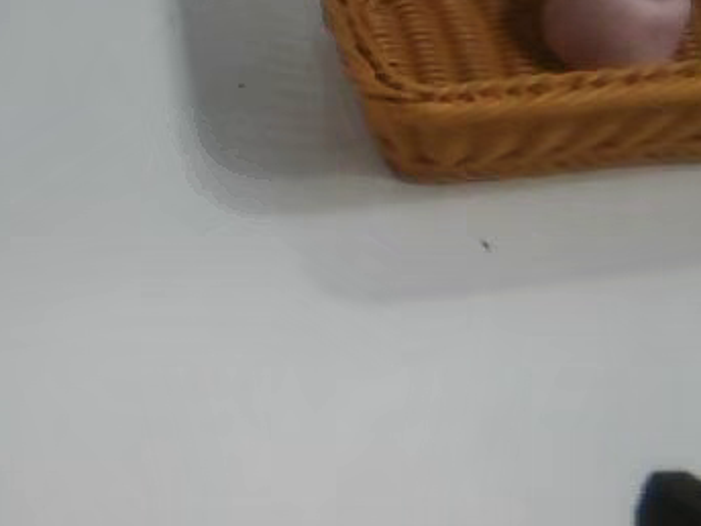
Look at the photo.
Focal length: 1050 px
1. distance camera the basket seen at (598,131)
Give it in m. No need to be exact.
~0.41m
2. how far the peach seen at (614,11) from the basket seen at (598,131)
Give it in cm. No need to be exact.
~7cm
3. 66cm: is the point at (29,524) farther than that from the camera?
no
